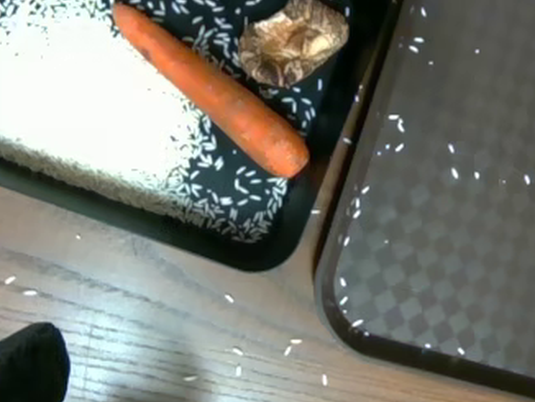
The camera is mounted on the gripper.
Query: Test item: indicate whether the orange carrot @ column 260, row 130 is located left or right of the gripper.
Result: left
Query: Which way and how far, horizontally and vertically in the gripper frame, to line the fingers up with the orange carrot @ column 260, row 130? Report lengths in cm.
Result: 3.3 to the left and 4.1 down
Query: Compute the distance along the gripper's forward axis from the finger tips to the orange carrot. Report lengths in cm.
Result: 20.0
